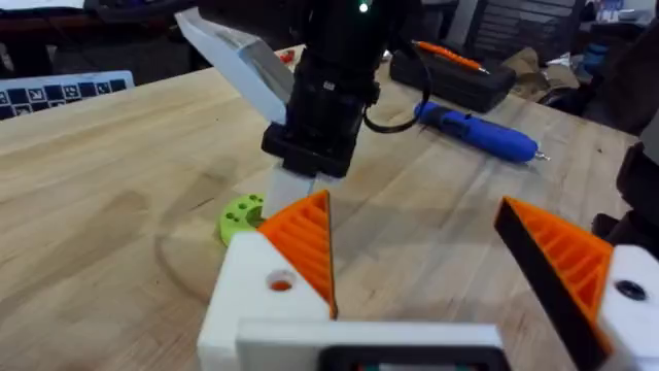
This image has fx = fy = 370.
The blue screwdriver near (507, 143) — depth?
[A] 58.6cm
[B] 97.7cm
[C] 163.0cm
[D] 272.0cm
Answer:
[A]
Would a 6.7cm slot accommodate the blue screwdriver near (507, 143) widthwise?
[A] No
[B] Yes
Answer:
[B]
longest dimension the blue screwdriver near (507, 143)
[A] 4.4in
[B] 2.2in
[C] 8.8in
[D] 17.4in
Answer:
[C]
